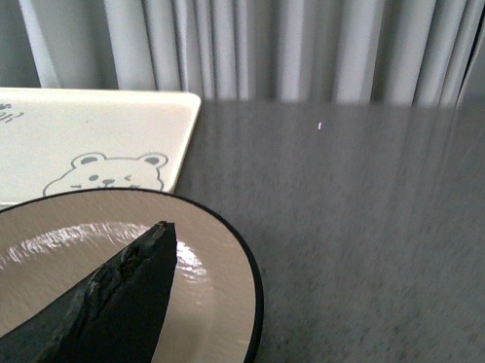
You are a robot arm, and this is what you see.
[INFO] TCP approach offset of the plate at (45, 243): 4.9 inches
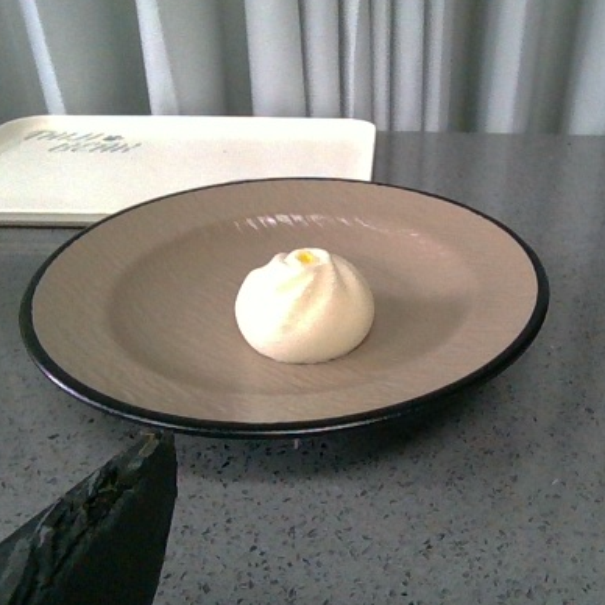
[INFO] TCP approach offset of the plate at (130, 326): 6.2 inches
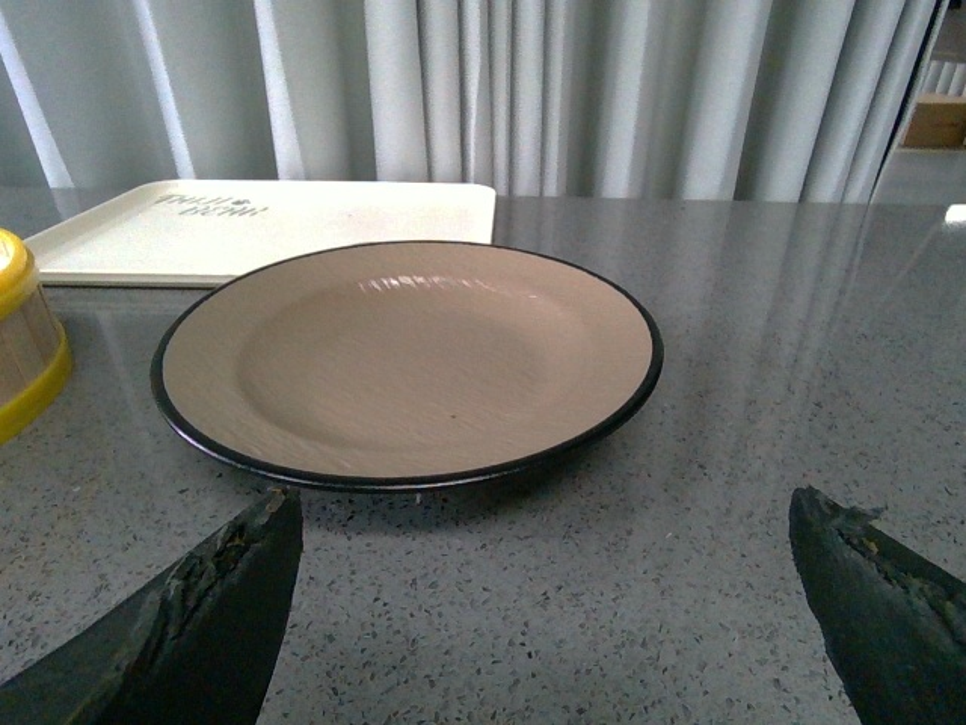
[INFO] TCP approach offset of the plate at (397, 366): 7.7 inches
